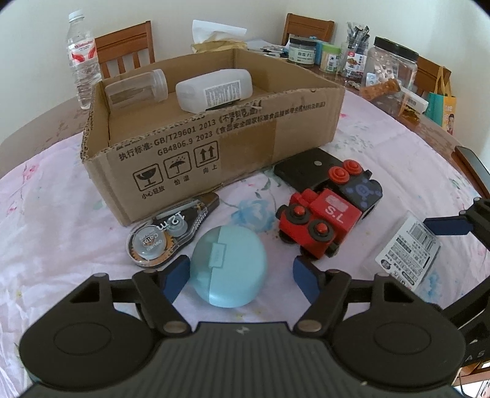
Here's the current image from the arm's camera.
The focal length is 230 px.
Would a 70 mm gap between the fingers be wide enough for the blue case at [228, 271]?
a. Yes
b. No
a.
In the camera's frame, what displacement brings the cardboard box at [214, 147] to where the blue case at [228, 271] is? Give left/right, up/down and forward/back.
a. right: 13 mm, up: 84 mm, back: 39 mm
b. right: 13 mm, down: 84 mm, back: 39 mm
b.
